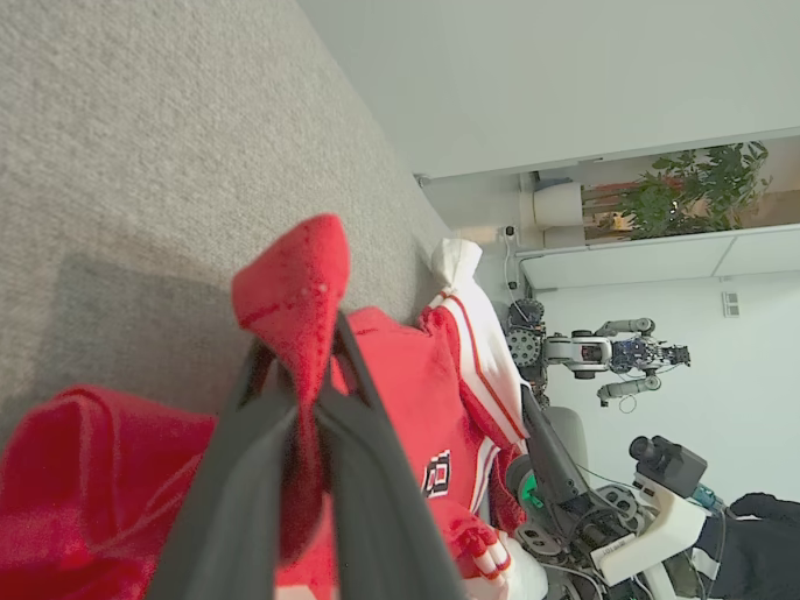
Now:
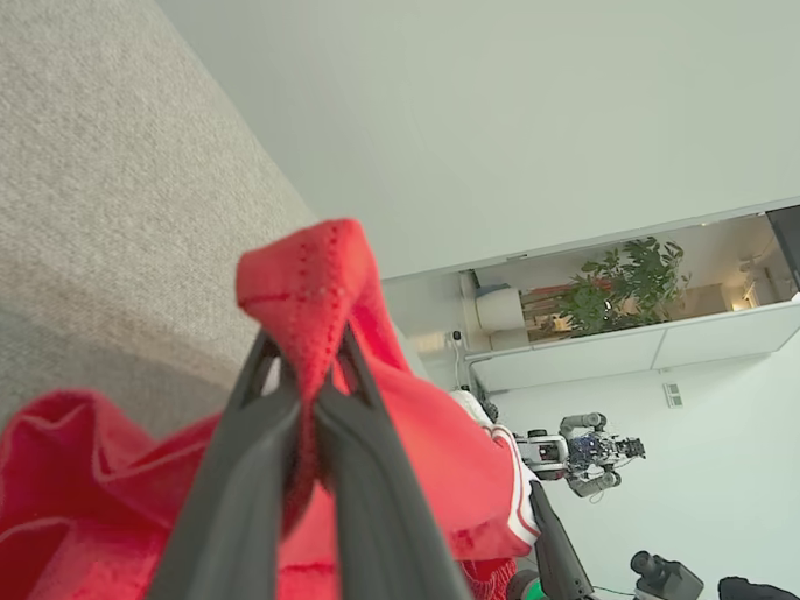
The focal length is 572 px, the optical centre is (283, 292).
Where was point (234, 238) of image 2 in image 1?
[288, 167]
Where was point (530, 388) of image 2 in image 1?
[579, 288]
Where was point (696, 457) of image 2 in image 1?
[744, 369]
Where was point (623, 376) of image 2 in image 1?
[680, 282]
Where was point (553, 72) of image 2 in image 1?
out of view
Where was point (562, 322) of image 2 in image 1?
[623, 221]
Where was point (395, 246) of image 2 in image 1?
[457, 142]
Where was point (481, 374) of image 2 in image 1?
[530, 271]
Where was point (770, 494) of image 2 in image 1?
out of view
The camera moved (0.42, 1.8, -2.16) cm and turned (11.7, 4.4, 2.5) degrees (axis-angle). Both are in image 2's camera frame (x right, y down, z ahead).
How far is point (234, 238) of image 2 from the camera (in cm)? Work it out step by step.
Same point in image 1: (288, 167)
Lens distortion: small
Corrected for the turn = (288, 167) rotated by (-11.7, -4.4, -2.5) degrees = (241, 286)
Disparity in y = 286 − 238 = 48 px
Pixels from centre = 286 − 292 = -6 px
Depth = (focal length × move down − pixels from centre × move ahead) ÷ disparity = (572 × 1.8 − (-6) × (-2.16)) ÷ 48 = (1029.6 − 12.96) ÷ 48 = 1016.64 ÷ 48 = 21.2 cm
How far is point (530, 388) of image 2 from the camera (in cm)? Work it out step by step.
Same point in image 1: (579, 288)
Lens distortion: small
Corrected for the turn = (579, 288) rotated by (-11.7, -4.4, -2.5) degrees = (532, 392)
Disparity in y = 392 − 388 = 4 px, too small to triangulate
Depth ≈ 295.4 cm
